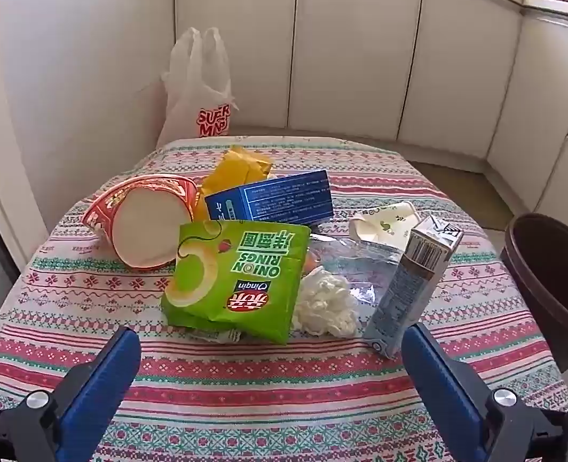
The camera is separated from point <52, 56> by 42 centimeters.
The picture puts point <160, 392> at a depth of 23 centimeters.
From point <528, 360> to point <239, 408> it is 31 centimeters.
Taking depth into account, point <52, 56> and point <160, 392> are 59 centimeters apart.
The straight-line distance between point <230, 322> and point <509, 210> is 118 centimeters.
The z-distance from the camera to point <239, 408> is 23 centimeters.
Comparing point <473, 110> with point <230, 322>, the nearer to the camera is point <230, 322>.
The camera's distance to point <509, 210> comes out to 102 centimeters.
